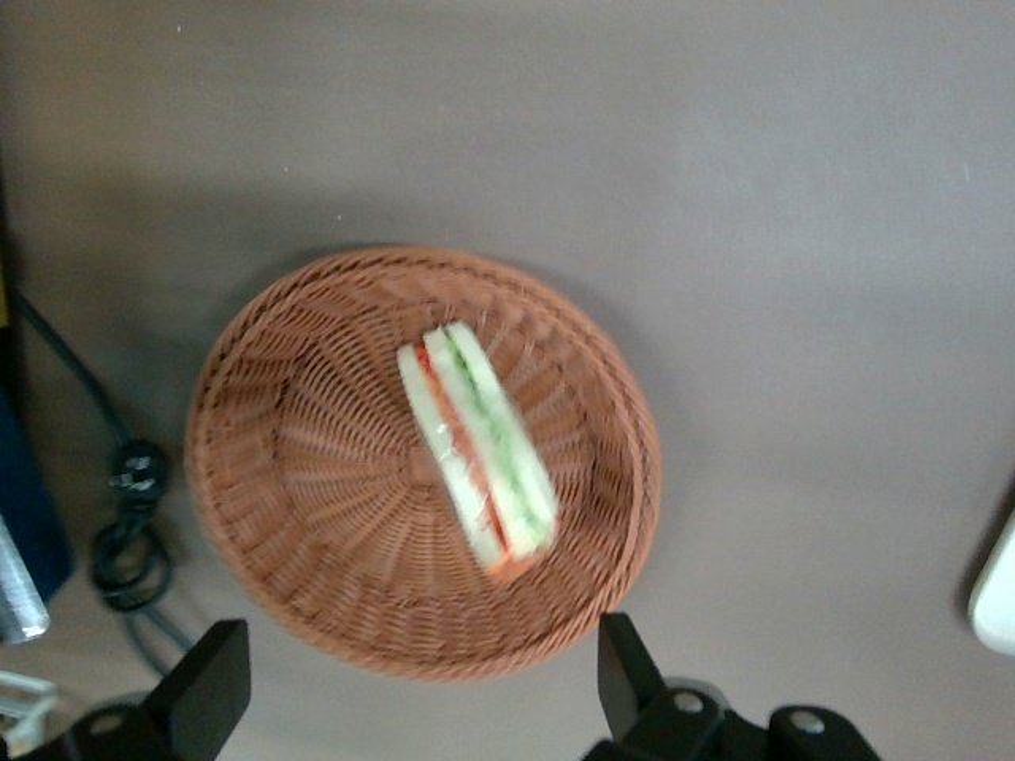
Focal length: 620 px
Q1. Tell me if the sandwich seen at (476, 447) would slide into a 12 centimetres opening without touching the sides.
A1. Yes

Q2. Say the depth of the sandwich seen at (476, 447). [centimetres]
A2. 32.4 centimetres

